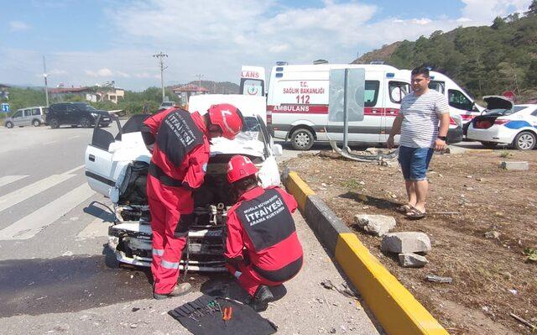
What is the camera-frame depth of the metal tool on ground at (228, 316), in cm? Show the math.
Edge pixels: (227, 305), (227, 323)
Real size parallel to the image plane ≈ 14.0 cm
Size in pixels = 323 - 305 = 18 px
Focal length ≈ 390 px
Depth = focal length · real size / size in pixels = 390 · 14.0 / 18 = 303.3 cm
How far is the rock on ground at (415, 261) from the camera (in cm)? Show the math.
Edge pixels: (398, 260), (428, 260)
Real size parallel to the image plane ≈ 26.9 cm
Size in pixels = 428 - 398 = 30 px
Depth = focal length · real size / size in pixels = 390 · 26.9 / 30 = 349.7 cm
